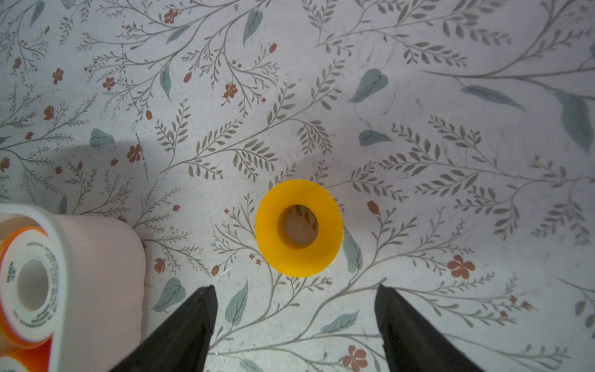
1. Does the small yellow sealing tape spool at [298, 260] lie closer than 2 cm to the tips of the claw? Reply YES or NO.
NO
